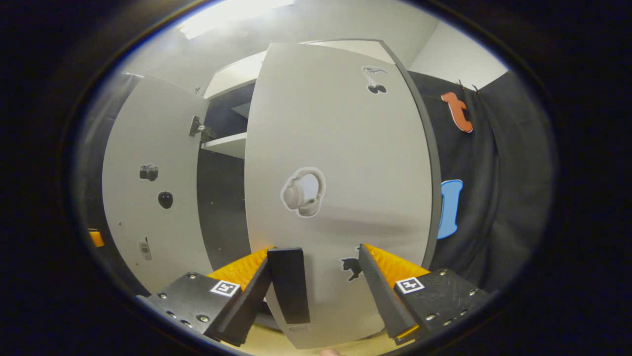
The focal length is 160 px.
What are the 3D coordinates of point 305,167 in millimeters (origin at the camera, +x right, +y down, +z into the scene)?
(-10, -15, 152)

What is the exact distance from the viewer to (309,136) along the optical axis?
0.508 feet

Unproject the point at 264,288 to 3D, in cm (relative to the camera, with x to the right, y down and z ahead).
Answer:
(-4.1, 9.4, 9.4)

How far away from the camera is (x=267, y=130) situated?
154 mm

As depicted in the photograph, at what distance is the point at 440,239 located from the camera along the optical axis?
0.566 m

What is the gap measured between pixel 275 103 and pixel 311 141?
69 millimetres

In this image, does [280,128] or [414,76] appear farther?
[414,76]

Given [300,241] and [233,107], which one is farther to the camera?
[233,107]

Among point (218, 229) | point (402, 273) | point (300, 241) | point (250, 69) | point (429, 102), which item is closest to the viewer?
point (402, 273)

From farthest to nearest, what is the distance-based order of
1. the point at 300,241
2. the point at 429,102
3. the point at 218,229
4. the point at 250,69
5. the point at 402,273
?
the point at 429,102
the point at 218,229
the point at 250,69
the point at 300,241
the point at 402,273

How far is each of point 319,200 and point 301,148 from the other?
6.1cm

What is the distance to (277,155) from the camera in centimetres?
15.2

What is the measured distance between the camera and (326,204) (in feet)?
0.489

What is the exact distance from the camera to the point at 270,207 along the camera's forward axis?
14.7cm

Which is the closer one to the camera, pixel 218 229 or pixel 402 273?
pixel 402 273

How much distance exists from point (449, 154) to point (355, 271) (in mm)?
725

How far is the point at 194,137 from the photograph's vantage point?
0.292m

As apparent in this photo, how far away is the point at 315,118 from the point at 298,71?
9.5cm

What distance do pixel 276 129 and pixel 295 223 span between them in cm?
11.0

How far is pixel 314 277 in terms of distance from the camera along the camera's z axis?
0.461 feet

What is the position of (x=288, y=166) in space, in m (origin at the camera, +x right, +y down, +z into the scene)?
(-0.027, -0.016, 0.151)

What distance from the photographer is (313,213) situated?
5.83 inches

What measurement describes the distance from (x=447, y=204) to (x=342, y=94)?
72.5 cm
